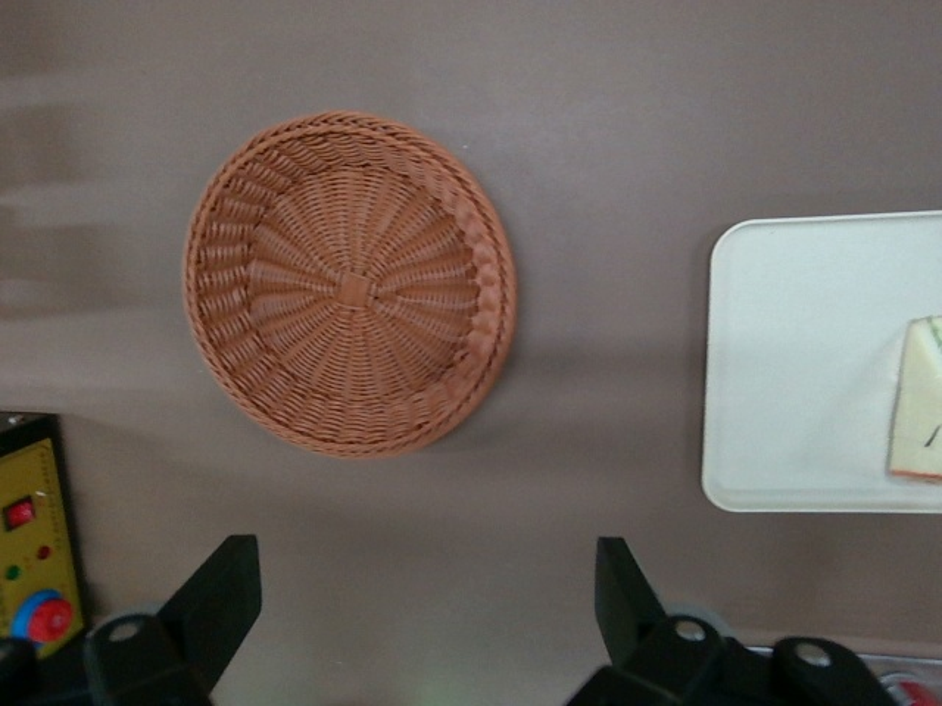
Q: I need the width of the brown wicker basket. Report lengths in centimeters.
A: 28.7
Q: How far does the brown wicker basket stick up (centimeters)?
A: 6.0
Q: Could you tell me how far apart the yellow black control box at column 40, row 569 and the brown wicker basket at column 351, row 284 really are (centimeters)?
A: 44.3
